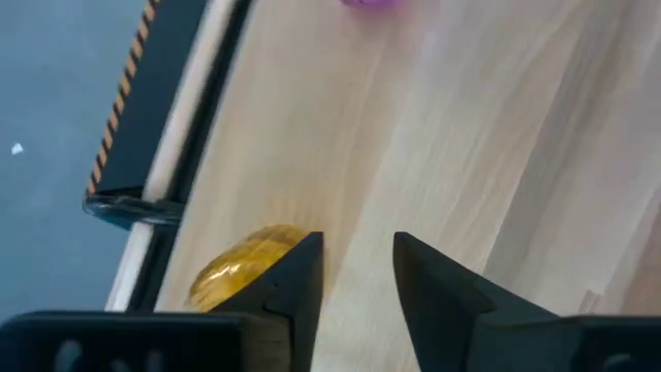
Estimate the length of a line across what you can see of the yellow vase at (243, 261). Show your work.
Physical size ≈ 7.4 cm
Endpoints: (189, 302), (292, 226)
Size in pixels = sqrt((292 - 189)^2 + (302 - 226)^2) = 128 px
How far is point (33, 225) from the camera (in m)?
1.23
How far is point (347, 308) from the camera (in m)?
0.22
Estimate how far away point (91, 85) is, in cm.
116.3
